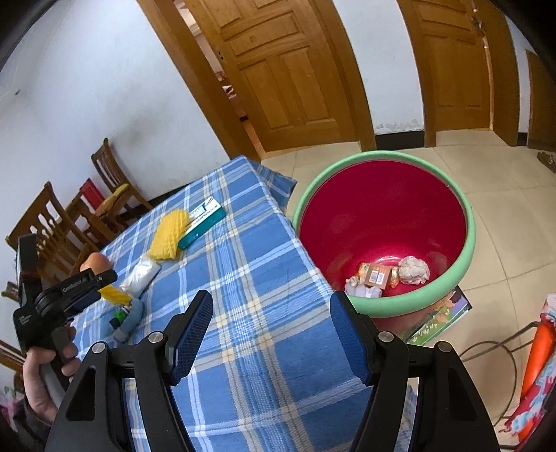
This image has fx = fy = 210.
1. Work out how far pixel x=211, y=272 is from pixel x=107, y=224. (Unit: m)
approx 1.703 metres
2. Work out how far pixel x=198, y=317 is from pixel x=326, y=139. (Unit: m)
approx 1.594 metres
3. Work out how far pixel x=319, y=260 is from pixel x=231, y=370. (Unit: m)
approx 0.240 metres
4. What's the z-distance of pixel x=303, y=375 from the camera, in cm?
Close to 13.6 centimetres.
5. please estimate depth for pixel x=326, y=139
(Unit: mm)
Around 1429 millimetres.
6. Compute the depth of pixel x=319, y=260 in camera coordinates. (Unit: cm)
It's 35.4 centimetres away.
